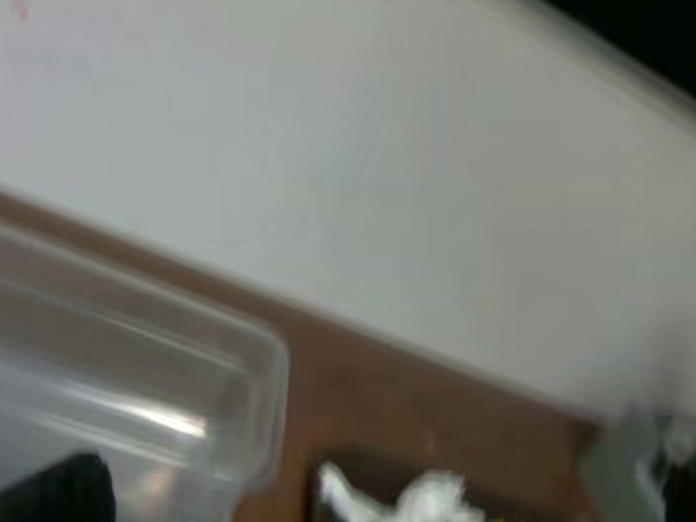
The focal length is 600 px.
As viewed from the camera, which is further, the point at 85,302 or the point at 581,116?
the point at 581,116

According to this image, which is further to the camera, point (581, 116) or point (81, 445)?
point (581, 116)

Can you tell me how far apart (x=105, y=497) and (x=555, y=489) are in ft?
1.902

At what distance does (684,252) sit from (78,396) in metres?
0.636

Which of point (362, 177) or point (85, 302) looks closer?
point (85, 302)

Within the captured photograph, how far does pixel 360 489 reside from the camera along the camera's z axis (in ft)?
1.519

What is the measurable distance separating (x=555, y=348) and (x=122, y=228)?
1.664 feet

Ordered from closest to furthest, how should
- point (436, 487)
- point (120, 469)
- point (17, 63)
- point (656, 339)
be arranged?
point (120, 469) < point (436, 487) < point (17, 63) < point (656, 339)

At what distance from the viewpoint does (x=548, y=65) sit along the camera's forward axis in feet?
1.836

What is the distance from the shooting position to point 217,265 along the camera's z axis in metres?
0.624

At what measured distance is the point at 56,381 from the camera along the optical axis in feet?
1.371

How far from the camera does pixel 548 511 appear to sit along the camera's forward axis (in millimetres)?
544

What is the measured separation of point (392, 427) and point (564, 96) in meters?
0.360

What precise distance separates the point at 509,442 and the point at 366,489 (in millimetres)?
222

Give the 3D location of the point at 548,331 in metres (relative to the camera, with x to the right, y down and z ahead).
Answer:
(0.241, 0.085, 0.700)

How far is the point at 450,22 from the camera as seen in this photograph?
536mm

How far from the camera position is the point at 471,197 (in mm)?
610

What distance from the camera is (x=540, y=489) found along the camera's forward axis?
22.50 inches

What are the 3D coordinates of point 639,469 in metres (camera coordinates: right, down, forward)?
(0.289, 0.206, 0.562)

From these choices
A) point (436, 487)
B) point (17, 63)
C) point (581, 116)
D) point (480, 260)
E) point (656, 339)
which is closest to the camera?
point (436, 487)

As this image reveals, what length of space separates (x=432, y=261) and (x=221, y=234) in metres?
0.222

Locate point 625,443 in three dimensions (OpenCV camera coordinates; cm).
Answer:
(28.8, 19.0, 59.4)

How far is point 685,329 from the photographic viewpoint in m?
0.721
